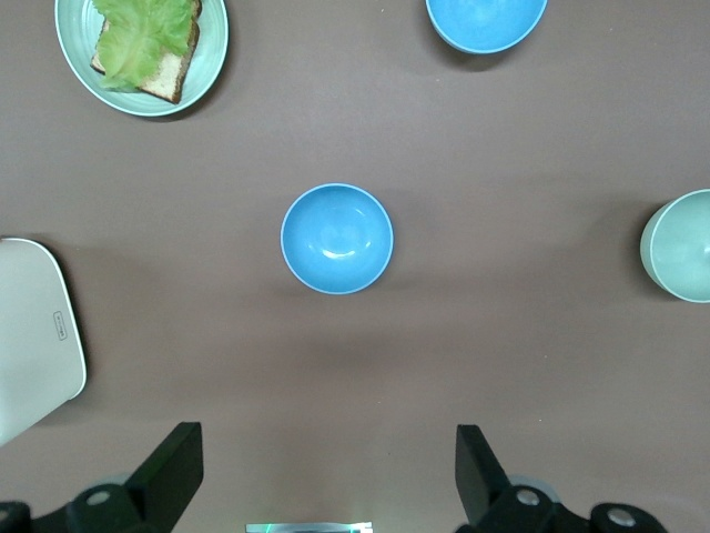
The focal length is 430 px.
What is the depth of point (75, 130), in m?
0.542
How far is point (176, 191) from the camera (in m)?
0.556
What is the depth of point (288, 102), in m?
0.532
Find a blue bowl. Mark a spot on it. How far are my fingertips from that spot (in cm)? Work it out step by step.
Where the fingertips would meet: at (331, 434), depth ≈ 16.4 cm
Blue bowl: at (336, 230), depth ≈ 54.7 cm
Ahead = object depth - fingertip depth = 54.7 - 16.4 = 38.3 cm
Right of the fingertips ≈ -1.7 cm
Down from the fingertips ≈ -11.4 cm
Total distance = √(ahead² + right² + down²) = √(38.3² + (-1.7)² + (-11.4)²) = 40.0 cm
